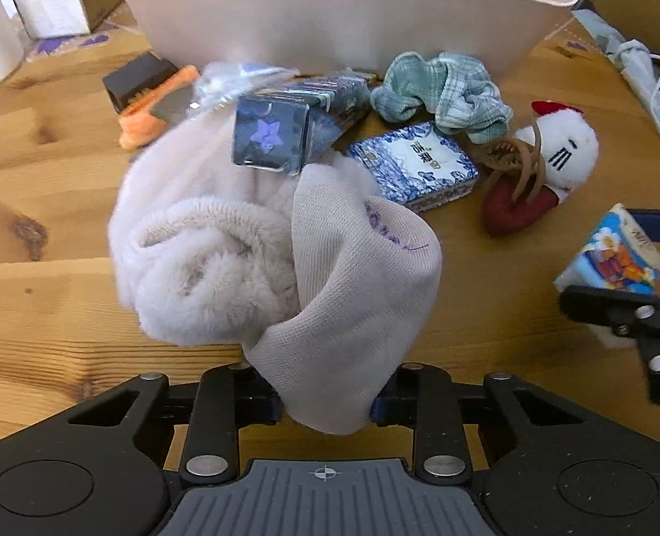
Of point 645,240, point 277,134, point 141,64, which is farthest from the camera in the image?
point 141,64

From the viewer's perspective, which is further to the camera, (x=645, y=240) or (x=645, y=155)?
(x=645, y=155)

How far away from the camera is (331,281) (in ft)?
0.291

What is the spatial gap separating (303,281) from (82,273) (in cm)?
17.3

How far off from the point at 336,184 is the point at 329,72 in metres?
0.194

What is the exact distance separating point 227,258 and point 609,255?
0.553 ft

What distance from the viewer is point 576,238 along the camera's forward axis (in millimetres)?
227

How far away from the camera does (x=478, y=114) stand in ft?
0.671

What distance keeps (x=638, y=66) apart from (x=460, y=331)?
38.5 centimetres

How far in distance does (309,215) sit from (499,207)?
15.5 centimetres

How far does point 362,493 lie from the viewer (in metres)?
0.057

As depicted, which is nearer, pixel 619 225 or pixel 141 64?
pixel 619 225

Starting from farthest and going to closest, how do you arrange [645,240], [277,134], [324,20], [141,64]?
[141,64]
[324,20]
[645,240]
[277,134]

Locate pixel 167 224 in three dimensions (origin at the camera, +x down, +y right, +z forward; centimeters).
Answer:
(-1.2, -4.4, 10.3)

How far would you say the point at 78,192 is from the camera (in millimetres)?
221

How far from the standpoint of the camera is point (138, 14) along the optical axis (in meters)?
0.191

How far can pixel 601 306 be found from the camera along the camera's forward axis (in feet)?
0.466

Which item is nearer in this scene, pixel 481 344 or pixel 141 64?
pixel 481 344

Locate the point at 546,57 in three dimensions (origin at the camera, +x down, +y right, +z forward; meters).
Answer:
(-0.204, 0.215, 0.314)

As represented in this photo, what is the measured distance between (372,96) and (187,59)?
5.19 inches

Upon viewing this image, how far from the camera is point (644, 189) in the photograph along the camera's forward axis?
25.5 centimetres

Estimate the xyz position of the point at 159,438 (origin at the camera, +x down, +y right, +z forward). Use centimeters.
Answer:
(3.9, -3.8, 8.0)

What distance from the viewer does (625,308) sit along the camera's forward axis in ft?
0.431
